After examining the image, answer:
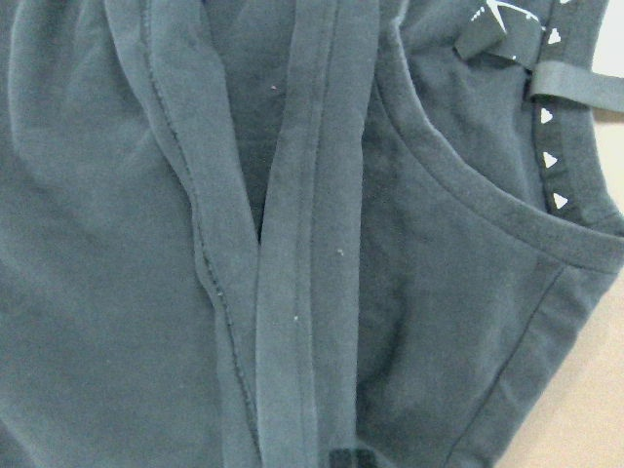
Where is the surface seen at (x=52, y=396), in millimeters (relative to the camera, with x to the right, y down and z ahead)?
(-110, 69, 190)

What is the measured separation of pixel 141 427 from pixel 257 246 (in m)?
0.090

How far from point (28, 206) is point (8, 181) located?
0.017 metres

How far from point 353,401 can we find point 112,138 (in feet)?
0.533

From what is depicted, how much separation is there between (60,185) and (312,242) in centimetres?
12.5

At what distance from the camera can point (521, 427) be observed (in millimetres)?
182

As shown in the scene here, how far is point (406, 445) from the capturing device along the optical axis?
18.4 cm

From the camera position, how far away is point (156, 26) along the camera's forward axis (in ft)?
0.653

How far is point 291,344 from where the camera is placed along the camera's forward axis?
17.6 cm

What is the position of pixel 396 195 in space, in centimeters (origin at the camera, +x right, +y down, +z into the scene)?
(3.7, -1.7, 20.1)

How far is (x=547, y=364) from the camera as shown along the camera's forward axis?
0.179 metres

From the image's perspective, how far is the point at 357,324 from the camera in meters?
0.183

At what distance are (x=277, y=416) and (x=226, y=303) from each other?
48 mm

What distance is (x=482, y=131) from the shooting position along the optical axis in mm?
200

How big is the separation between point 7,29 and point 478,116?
24.5cm

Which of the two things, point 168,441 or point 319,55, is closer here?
point 168,441

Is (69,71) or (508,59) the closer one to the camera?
(508,59)

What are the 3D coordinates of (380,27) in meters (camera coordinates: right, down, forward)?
(0.032, -0.097, 0.213)

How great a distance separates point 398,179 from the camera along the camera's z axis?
201 mm

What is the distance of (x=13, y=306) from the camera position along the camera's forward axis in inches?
7.99

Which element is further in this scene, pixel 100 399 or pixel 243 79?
pixel 243 79
